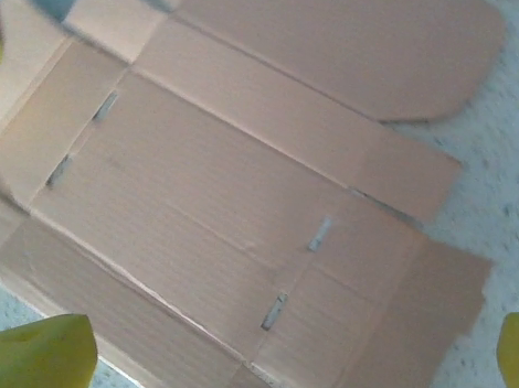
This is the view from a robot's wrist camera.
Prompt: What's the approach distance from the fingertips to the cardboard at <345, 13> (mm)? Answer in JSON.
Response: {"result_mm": 201}

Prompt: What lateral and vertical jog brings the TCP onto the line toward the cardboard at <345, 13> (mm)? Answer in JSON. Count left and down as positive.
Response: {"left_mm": -31, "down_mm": -45}

